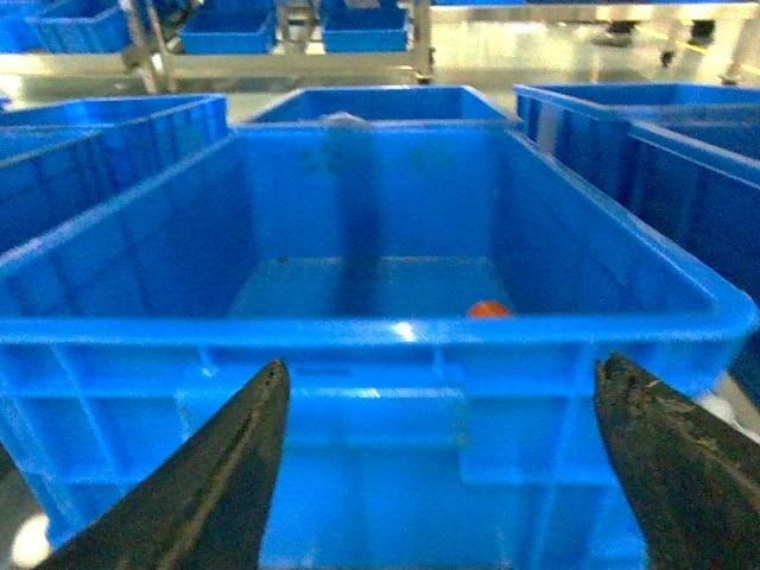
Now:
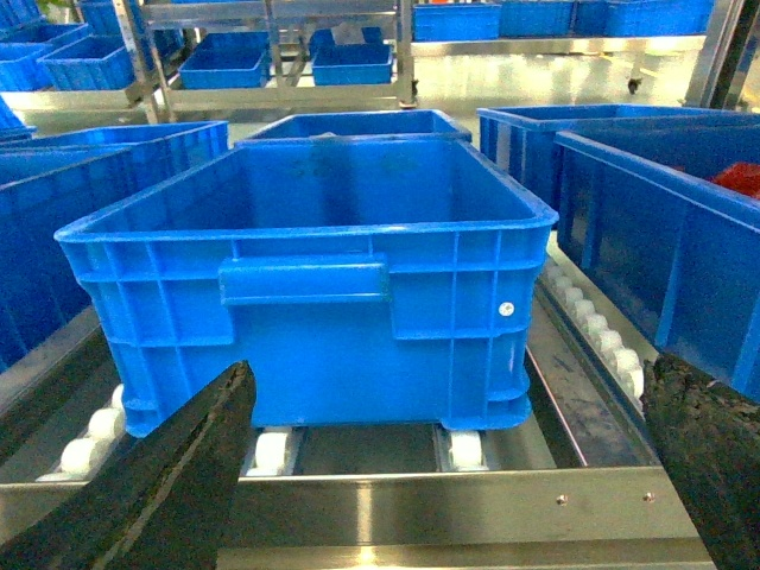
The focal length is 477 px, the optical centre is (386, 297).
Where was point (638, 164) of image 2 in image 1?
out of view
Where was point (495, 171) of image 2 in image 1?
[582, 188]
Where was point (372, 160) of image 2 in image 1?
[399, 154]
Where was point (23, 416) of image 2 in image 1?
out of view
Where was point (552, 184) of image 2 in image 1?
[619, 186]
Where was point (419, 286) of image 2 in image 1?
[511, 413]
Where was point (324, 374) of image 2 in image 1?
[349, 518]
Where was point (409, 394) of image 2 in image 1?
[473, 544]
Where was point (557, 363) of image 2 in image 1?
hidden
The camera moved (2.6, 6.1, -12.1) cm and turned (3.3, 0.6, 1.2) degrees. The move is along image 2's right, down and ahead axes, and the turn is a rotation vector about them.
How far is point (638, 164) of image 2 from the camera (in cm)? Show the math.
Match in image 1: out of view, so can't triangulate
Depth ≈ 45.2 cm
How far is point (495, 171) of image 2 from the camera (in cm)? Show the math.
Match in image 1: (582, 188)
Lens distortion: small
Without the rotation = (582, 188) rotated by (-3.3, -0.6, -1.2) degrees = (572, 213)
Disparity in x = 572 - 495 = 77 px
Pixels from centre = 572 - 386 = 186 px
Depth = (focal length · move right - pixels from centre · move ahead) / disparity = (477 · 2.6 - 186 · (-12.1)) / 77 = (1240.2 - (-2250.6)) / 77 = 3490.8 / 77 = 45.3 cm
